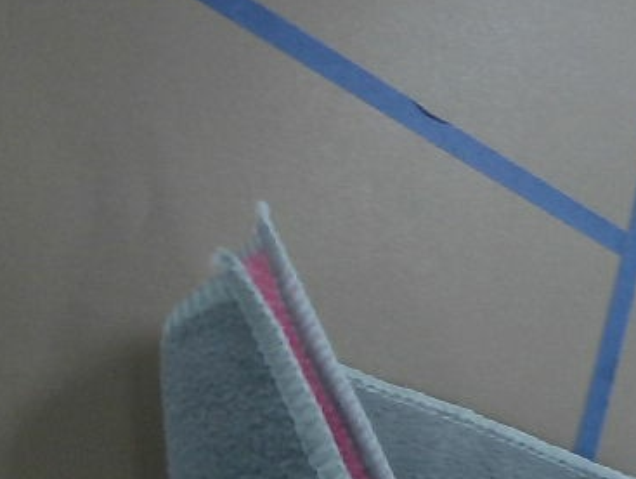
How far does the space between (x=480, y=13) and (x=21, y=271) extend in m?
0.18

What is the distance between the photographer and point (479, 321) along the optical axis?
0.845ft

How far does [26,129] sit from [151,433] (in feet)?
0.28

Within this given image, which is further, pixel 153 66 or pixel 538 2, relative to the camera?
pixel 538 2

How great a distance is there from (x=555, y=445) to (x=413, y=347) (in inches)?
2.44

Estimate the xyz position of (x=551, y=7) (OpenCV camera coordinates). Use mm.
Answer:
(88, -87, 303)

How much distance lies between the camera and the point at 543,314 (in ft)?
0.89

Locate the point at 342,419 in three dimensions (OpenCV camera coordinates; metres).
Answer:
(0.006, 0.042, 0.188)

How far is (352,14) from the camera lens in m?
0.27

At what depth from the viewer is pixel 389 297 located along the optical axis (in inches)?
9.64

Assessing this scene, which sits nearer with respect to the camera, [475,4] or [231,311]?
[231,311]

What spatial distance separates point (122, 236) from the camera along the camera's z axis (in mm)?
220

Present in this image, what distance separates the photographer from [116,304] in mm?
215

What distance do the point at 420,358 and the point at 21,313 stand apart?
11.3cm

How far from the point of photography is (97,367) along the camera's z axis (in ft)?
0.69

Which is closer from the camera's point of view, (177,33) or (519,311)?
(177,33)

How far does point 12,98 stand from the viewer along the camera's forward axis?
217 mm

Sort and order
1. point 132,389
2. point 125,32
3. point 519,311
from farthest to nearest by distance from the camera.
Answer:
point 519,311 > point 125,32 > point 132,389

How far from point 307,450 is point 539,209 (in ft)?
0.48

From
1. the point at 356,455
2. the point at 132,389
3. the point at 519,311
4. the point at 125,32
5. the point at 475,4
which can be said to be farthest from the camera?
the point at 475,4

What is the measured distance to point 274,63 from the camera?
25.0 cm

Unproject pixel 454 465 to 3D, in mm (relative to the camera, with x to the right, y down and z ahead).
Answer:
(41, 68, 237)

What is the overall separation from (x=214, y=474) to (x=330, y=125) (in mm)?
116
